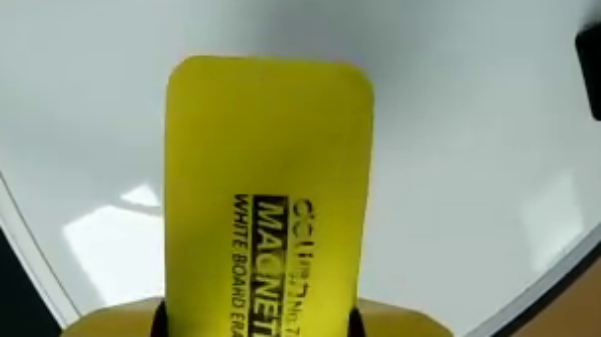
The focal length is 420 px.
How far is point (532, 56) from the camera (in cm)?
24.5
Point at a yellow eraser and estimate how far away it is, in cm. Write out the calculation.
Position in the image: (268, 135)
Edges: (165, 250), (360, 250)
Size in pixels = 360 − 165 = 195 px
Real size ≈ 4.7 cm
Depth = focal length × real size ÷ size in pixels = 420 × 4.7 ÷ 195 = 10.1 cm
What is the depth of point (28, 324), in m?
0.221
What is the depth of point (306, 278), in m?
0.095
